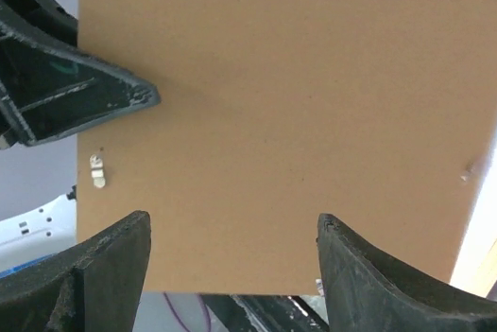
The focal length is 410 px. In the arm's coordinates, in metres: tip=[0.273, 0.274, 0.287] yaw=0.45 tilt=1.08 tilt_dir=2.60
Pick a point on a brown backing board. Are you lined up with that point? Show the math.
Brown backing board: pixel (325, 51)
Where the gripper would land, going straight down: (448, 185)
Gap right in the picture: about -0.045 m
Gap up in the picture: about 0.087 m
Picture right, in the arm's axes = (cos(yaw), sin(yaw)) = (cos(0.45), sin(0.45)) = (0.900, 0.435)
Picture up, in the arm's axes = (-sin(yaw), cos(yaw)) = (-0.435, 0.900)
Move = gap right * picture right + gap up * picture up = -0.045 * (0.900, 0.435) + 0.087 * (-0.435, 0.900) = (-0.078, 0.059) m
Goal = tip + move = (0.273, 0.274) + (-0.078, 0.059) = (0.195, 0.333) m
Length of the move = sqrt((-0.078)^2 + 0.059^2) = 0.098 m
Lined up (within 0.02 m)? 0.098 >= 0.02, so no
